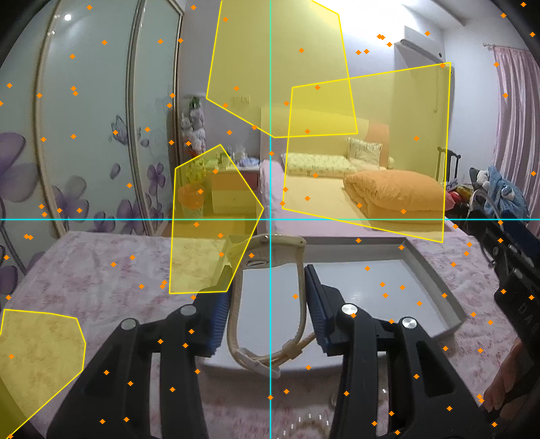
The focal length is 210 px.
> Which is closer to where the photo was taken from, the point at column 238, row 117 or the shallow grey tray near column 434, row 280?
The shallow grey tray near column 434, row 280
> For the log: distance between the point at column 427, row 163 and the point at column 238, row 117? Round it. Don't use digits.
Two hundred fifty-five centimetres
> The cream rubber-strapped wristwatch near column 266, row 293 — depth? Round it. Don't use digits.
Twenty-six centimetres
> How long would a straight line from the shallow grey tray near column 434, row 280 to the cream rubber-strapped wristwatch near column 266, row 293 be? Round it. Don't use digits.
Twenty-seven centimetres
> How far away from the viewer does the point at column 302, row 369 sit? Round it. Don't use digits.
Fourteen centimetres
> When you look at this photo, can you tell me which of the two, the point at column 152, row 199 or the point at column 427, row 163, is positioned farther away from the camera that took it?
The point at column 427, row 163
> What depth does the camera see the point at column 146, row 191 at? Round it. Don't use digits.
One hundred thirty-nine centimetres
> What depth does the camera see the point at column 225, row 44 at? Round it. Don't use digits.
One hundred fifty centimetres
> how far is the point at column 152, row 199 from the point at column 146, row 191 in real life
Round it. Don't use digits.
Thirteen centimetres
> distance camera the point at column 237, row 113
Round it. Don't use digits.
One hundred eighty-seven centimetres
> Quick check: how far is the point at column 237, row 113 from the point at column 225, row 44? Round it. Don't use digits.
Eighty-one centimetres
